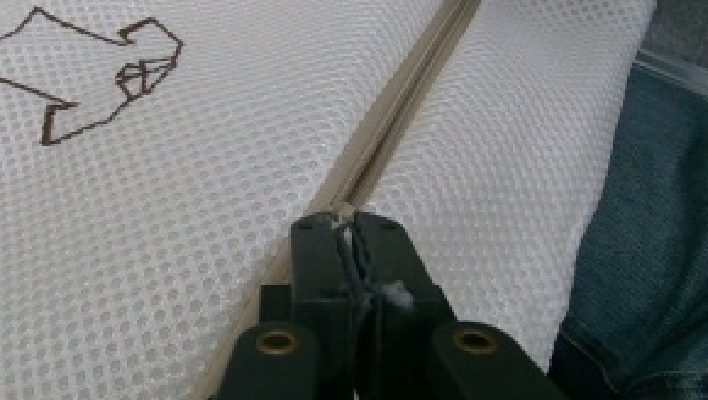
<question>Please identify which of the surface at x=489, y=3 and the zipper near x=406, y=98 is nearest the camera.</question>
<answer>The zipper near x=406, y=98.</answer>
